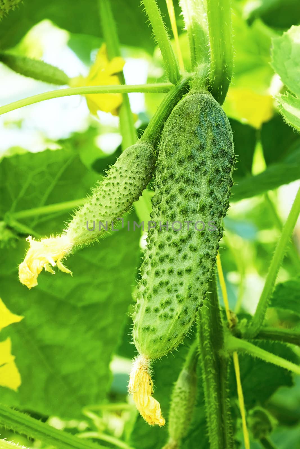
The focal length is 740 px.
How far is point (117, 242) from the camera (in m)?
0.39
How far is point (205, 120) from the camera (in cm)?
25.8
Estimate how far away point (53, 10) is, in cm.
43.5
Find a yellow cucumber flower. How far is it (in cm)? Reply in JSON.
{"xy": [102, 78], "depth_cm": 35.6}
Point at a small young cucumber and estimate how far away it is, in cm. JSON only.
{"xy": [194, 210], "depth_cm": 25.1}
